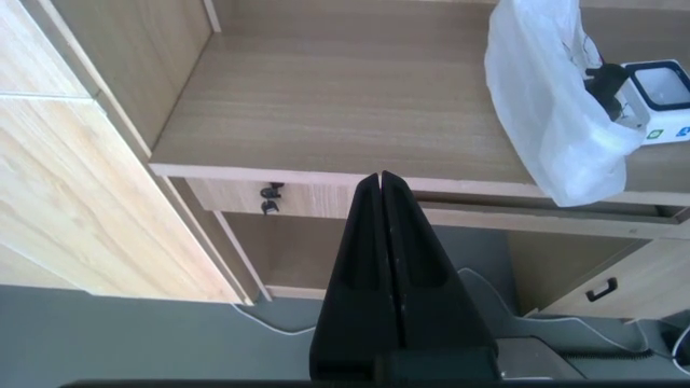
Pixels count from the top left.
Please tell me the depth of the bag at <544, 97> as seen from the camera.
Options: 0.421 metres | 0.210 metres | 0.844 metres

0.421 metres

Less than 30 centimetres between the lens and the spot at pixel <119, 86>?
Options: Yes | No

No

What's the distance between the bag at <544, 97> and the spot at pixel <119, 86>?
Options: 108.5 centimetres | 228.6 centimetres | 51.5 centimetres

51.5 centimetres

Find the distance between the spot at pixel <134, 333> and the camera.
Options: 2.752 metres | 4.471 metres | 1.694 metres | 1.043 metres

1.043 metres

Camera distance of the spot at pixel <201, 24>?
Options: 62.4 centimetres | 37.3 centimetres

62.4 centimetres

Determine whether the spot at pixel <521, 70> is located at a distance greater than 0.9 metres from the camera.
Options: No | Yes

No

